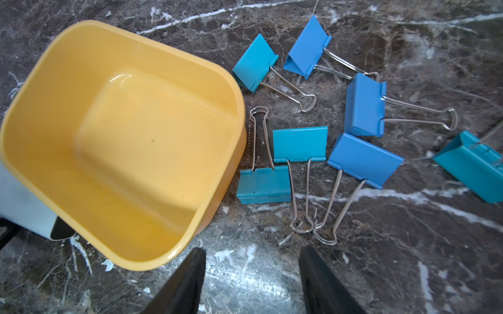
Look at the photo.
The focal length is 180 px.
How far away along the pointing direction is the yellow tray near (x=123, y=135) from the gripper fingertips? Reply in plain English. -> The remaining forward travel before the fingers are even with the yellow tray near (x=123, y=135) is 15.5 centimeters.
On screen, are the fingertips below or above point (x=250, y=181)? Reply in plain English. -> In the photo, the fingertips are below point (x=250, y=181).
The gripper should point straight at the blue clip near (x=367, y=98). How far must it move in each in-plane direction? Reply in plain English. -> In the plane perpendicular to the gripper's axis, the tool must move to align with the blue clip near (x=367, y=98) by 10.9 centimeters right and 6.0 centimeters up.
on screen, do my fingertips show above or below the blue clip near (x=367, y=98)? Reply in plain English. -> The fingertips appear below the blue clip near (x=367, y=98) in the image.
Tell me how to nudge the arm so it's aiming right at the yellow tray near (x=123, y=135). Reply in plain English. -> Centering the claw on the yellow tray near (x=123, y=135) means moving it 16.8 centimeters left and 0.8 centimeters up.
